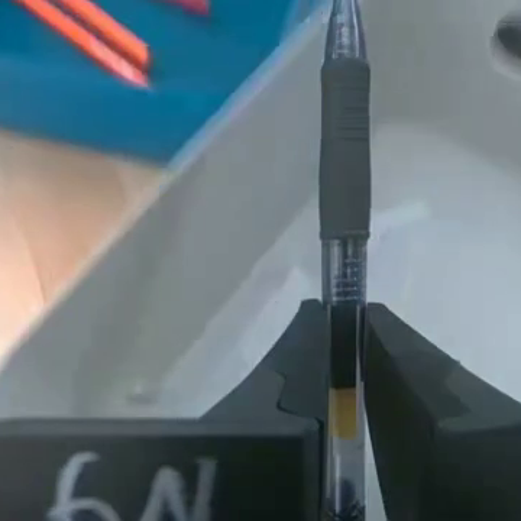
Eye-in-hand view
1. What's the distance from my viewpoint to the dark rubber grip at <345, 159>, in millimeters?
91 millimeters
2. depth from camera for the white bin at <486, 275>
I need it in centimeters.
18.9 centimeters
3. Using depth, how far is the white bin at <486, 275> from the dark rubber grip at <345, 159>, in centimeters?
12.1 centimeters
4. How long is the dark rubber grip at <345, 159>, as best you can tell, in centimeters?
3.5 centimeters
